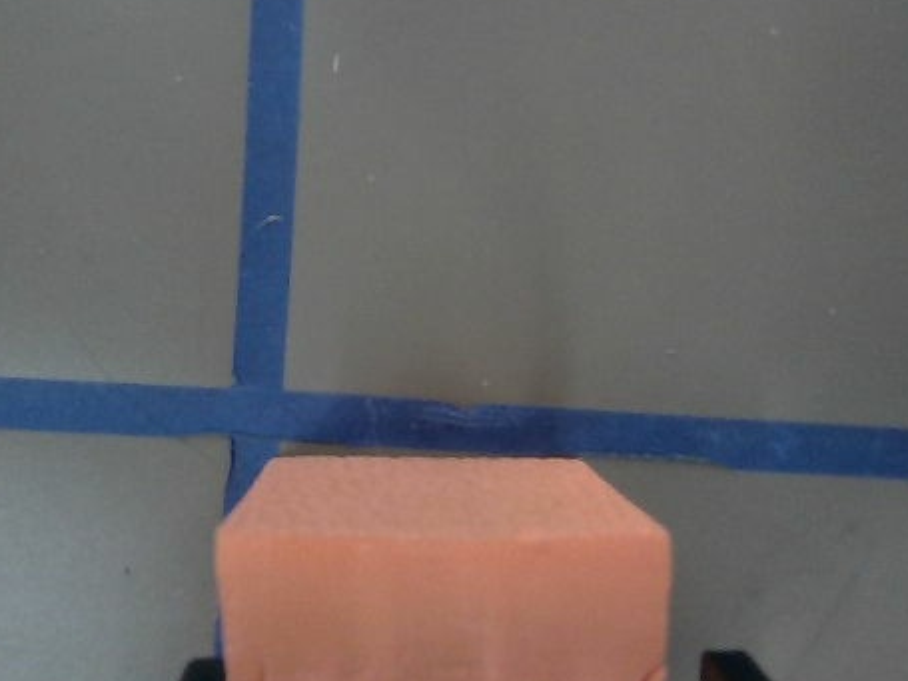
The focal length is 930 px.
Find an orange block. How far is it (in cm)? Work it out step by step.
Position in the image: (446, 624)
Edges: (224, 645), (665, 645)
Size in the image = 665 - 224 = 441 px
True size ≈ 5.9 cm
Distance = focal length * true size / size in the image = 930 * 5.9 / 441 = 12.4 cm
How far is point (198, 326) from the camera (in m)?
0.179
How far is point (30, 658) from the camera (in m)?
0.181
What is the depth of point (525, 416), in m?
0.179
